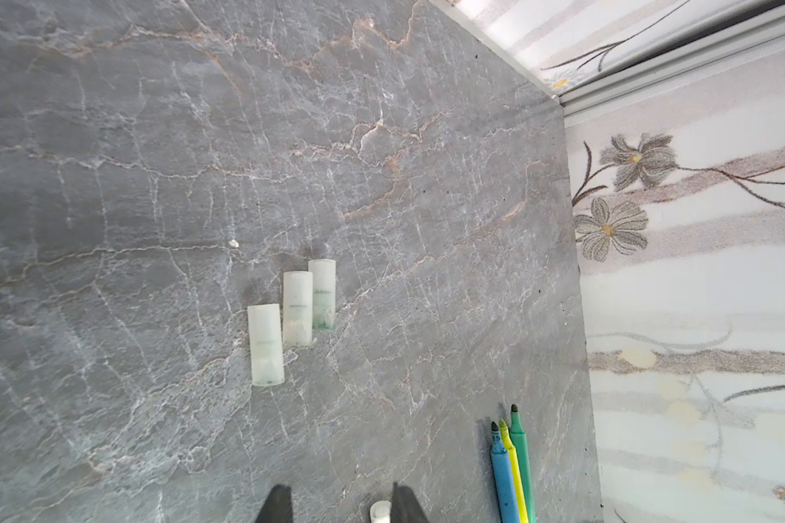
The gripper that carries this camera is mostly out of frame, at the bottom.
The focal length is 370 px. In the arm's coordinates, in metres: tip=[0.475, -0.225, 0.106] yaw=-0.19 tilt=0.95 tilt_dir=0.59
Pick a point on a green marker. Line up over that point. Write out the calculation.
Green marker: pixel (516, 435)
Spot straight below the gripper: (341, 504)
Offset right in the picture: about 0.316 m
Offset up in the picture: about -0.044 m (measured in the arm's xy plane; from this camera angle, the point appears above the landing spot)
Picture right, in the arm's axes = (cos(yaw), sin(yaw)) = (cos(-0.19), sin(-0.19)) = (0.982, -0.189)
Picture up, in the arm's axes = (-sin(yaw), cos(yaw)) = (0.189, 0.982)
Move = offset right * picture right + offset up * picture up = 0.316 * (0.982, -0.189) + (-0.044) * (0.189, 0.982) = (0.302, -0.103) m
Target = tip + move = (0.475, -0.225) + (0.302, -0.103) = (0.777, -0.328) m
Distance to move = sqrt(0.302^2 + (-0.103)^2) = 0.319 m
Lined up already (within 0.02 m)? 0.319 >= 0.02, so no
